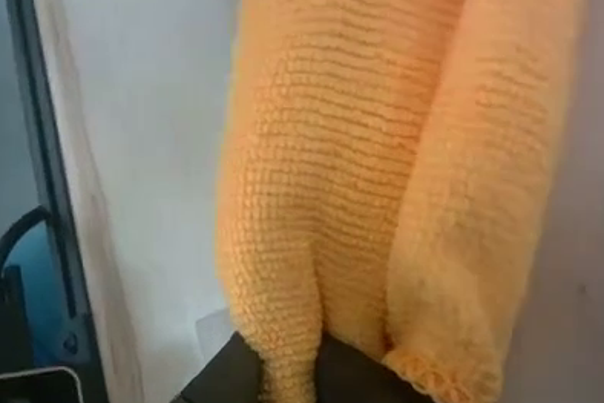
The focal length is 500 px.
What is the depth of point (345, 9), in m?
0.08
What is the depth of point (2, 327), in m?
0.17
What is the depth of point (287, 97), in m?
0.09
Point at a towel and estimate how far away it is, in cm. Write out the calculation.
Location: (402, 78)
Edges: (219, 196), (536, 237)
Size in pixels = √((536 − 219)² + (237 − 196)²) = 320 px
Real size ≈ 5.4 cm
Distance from the camera = focal length × real size / size in pixels = 500 × 5.4 / 320 = 8.4 cm
